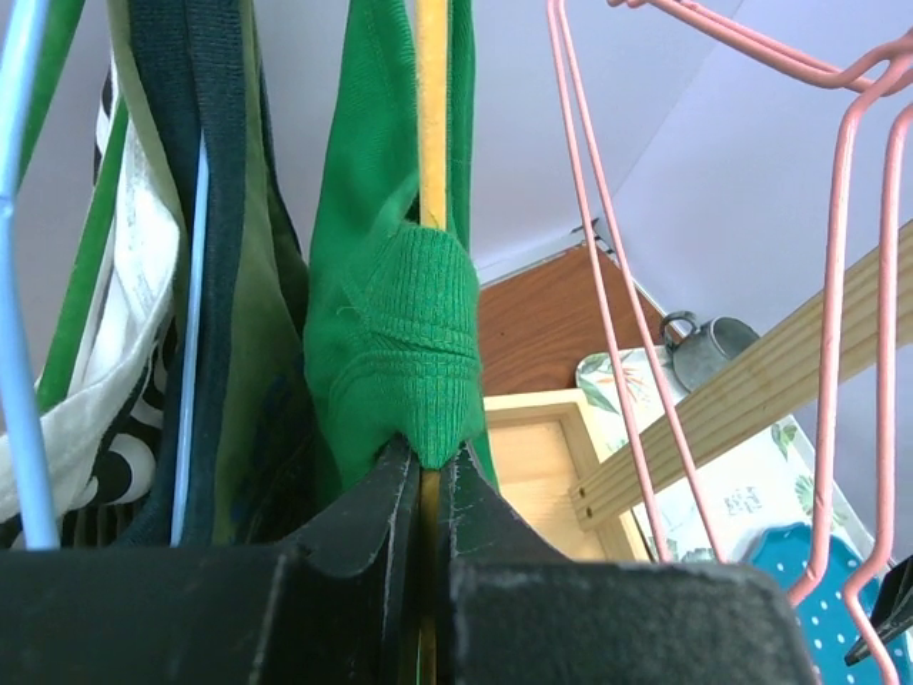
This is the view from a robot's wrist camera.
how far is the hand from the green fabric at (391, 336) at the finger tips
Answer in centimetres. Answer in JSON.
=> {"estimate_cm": 4}
